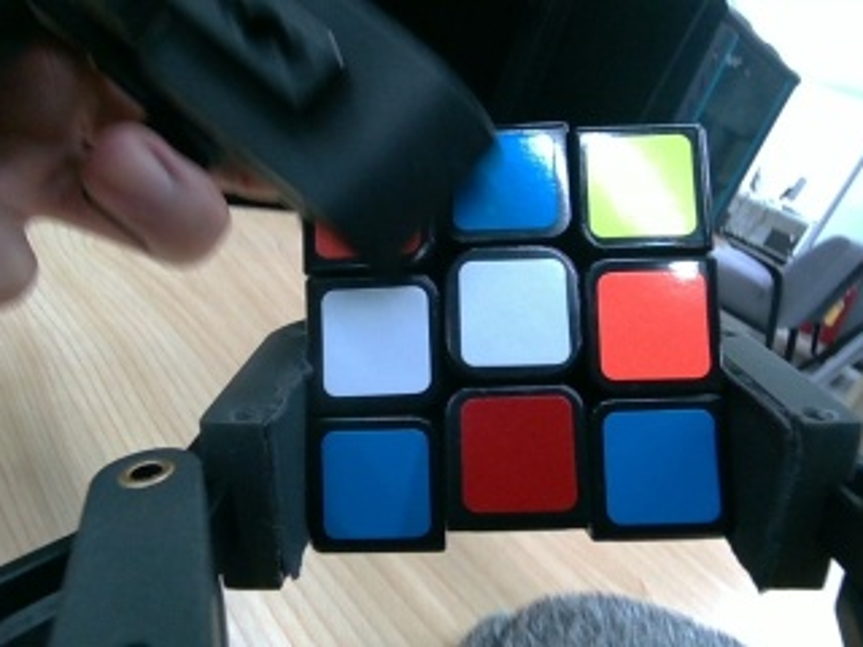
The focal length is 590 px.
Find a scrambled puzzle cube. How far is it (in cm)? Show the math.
Location: (516, 381)
Endpoints: (312, 346), (716, 325)
Apparent size = sqrt((716 - 312)^2 + (346 - 325)^2) = 405 px
Physical size ≈ 5.5 cm
Distance = focal length * physical size / apparent size = 590 * 5.5 / 405 = 8.0 cm
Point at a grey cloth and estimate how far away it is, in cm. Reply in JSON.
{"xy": [581, 618], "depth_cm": 14.9}
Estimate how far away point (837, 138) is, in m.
3.736
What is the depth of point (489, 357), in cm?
7.9
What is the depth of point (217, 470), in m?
0.067
